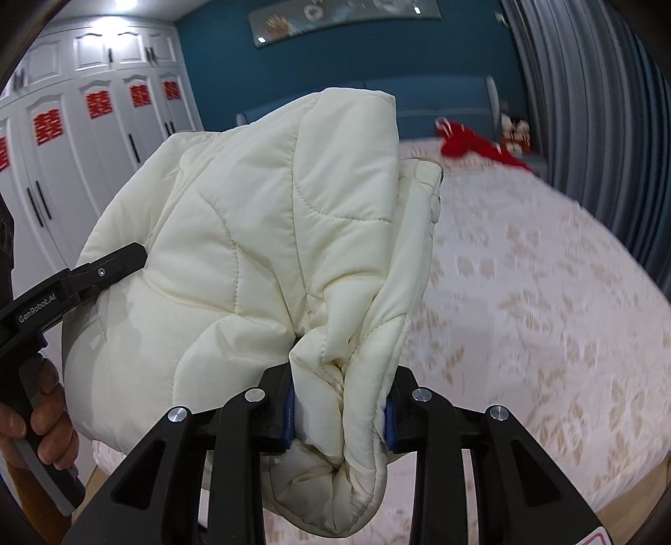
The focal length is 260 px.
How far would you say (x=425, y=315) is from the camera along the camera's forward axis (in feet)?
1.736

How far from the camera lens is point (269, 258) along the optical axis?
117mm

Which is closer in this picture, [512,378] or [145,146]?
[512,378]

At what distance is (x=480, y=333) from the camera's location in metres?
0.455

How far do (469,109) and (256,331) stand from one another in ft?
6.489

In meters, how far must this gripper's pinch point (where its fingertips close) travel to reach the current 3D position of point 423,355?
0.375

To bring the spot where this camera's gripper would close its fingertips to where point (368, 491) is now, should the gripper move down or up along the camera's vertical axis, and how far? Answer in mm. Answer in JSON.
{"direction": "down", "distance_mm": 40}

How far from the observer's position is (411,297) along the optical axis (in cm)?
9.5

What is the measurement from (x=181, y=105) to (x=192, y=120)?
189mm

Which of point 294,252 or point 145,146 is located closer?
point 294,252

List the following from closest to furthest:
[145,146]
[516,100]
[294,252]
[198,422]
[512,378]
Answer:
[198,422] < [294,252] < [512,378] < [145,146] < [516,100]

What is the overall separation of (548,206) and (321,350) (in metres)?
1.181

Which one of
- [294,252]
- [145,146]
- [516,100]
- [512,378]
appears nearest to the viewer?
[294,252]

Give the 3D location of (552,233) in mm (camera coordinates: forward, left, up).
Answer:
(640, -722, 161)

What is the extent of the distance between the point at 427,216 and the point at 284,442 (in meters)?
0.107

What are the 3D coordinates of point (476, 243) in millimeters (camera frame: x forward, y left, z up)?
(692, -415, 113)

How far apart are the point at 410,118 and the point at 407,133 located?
0.117 m

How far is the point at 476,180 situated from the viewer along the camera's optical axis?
110.8 cm

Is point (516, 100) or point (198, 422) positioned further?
point (516, 100)

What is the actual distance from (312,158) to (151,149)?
185.4 centimetres

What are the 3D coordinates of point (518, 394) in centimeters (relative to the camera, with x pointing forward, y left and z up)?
(32.8, -30.4, -19.0)

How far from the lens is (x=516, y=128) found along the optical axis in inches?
55.26

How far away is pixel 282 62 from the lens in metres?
1.405

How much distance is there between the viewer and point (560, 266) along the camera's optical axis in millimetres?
525

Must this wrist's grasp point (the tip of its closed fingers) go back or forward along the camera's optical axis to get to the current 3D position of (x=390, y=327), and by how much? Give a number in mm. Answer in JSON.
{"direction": "back", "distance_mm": 40}

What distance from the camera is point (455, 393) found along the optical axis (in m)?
0.373

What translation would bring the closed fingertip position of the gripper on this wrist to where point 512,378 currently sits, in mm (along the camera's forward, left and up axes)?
(225, -304, -133)
